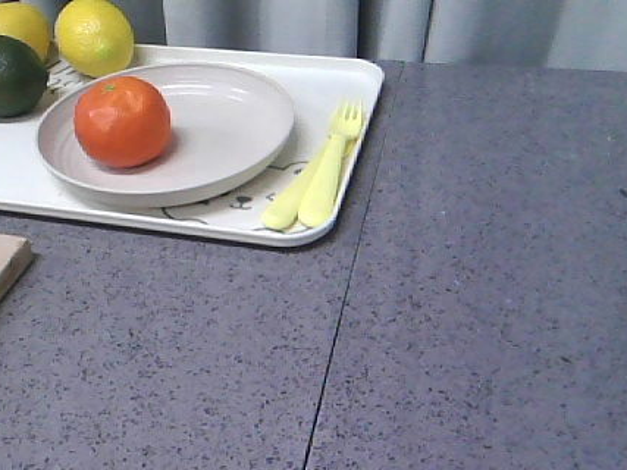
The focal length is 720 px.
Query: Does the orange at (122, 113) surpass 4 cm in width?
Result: yes
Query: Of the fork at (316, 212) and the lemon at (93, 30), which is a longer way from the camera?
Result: The lemon, by depth.
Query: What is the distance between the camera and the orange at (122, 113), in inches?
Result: 20.2 in or so.
